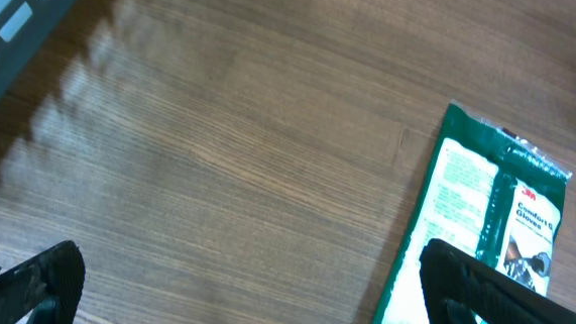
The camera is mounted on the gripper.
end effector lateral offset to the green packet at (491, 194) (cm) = right 20.2
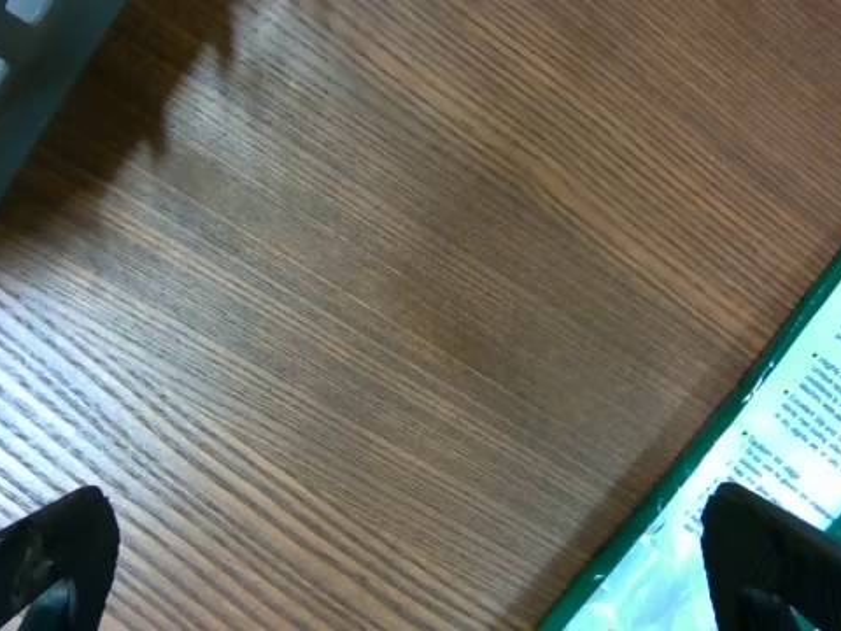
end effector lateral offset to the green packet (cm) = right 13.8
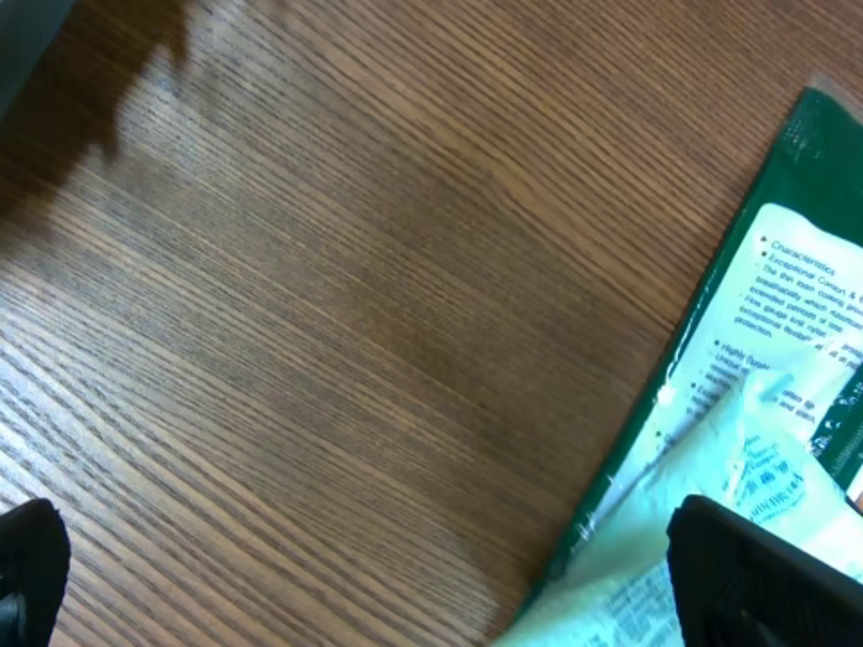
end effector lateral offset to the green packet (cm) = right 14.1
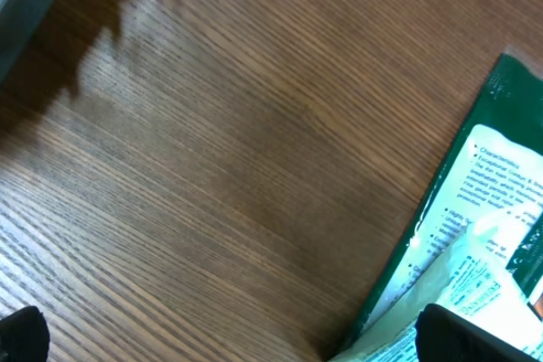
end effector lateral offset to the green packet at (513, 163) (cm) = right 14.2
